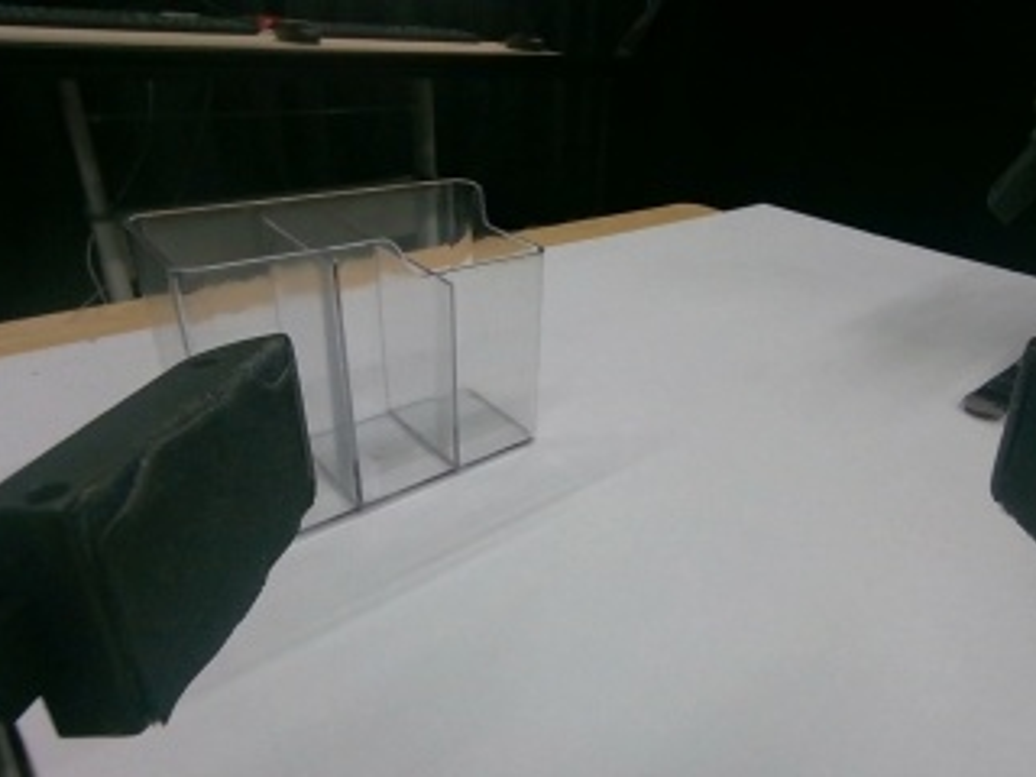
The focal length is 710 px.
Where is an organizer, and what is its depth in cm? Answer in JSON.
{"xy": [373, 270], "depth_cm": 22.1}
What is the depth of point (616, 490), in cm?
28.2
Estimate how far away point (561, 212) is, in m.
2.850
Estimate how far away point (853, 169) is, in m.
1.156
